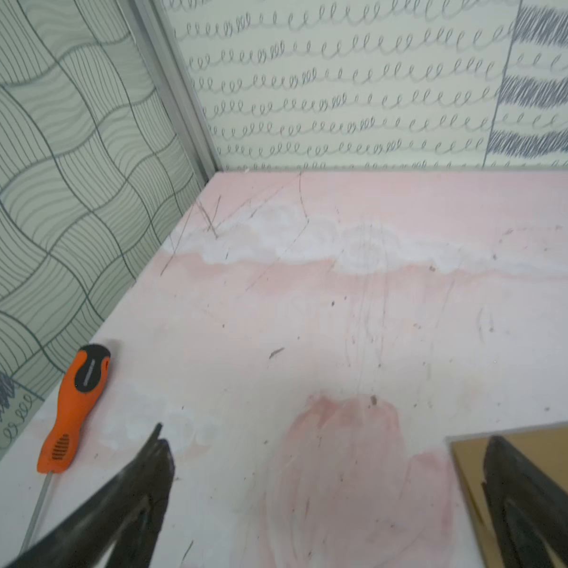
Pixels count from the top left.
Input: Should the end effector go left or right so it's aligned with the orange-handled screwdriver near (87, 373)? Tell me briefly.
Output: Left!
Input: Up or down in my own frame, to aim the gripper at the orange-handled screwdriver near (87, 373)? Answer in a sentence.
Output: The gripper should go down.
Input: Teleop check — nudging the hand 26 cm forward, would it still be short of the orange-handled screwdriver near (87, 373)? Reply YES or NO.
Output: NO.
